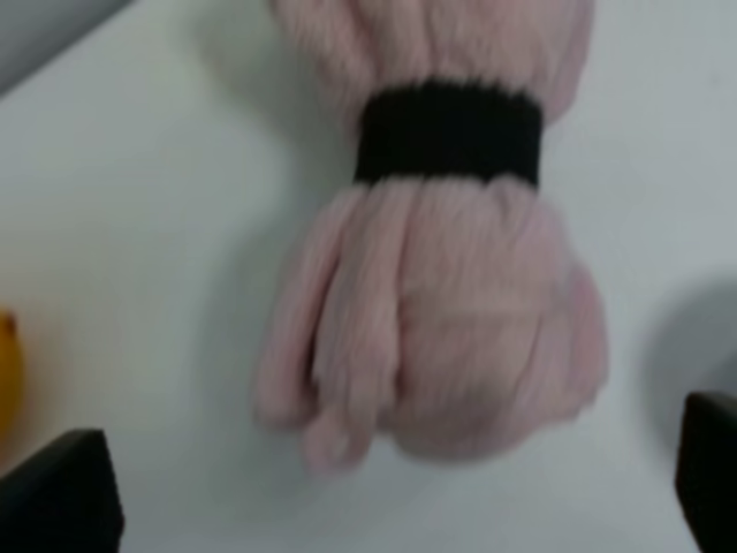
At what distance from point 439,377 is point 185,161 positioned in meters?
0.117

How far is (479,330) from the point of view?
152 millimetres

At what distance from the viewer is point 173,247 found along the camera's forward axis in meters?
0.218

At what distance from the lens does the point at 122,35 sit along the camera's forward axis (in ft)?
0.751

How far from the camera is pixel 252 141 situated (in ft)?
0.732

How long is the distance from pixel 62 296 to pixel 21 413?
0.037 m

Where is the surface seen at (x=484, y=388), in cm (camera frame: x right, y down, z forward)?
(2.4, 2.4, 15.2)

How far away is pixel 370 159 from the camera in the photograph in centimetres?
18.3

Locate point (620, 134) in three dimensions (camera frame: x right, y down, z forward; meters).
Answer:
(0.077, -0.046, 0.222)

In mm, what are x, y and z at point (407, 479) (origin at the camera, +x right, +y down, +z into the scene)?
(9, 58, 206)

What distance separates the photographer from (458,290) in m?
0.153

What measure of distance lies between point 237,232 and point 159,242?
0.024 m

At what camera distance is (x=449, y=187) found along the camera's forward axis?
0.541ft

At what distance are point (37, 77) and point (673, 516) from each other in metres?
0.237

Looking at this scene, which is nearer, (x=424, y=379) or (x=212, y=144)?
(x=424, y=379)

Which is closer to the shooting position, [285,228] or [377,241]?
[377,241]

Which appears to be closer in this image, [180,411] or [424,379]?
[424,379]

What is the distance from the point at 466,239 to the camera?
157 millimetres

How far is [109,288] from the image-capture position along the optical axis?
216 millimetres

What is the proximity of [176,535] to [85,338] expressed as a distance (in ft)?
0.212
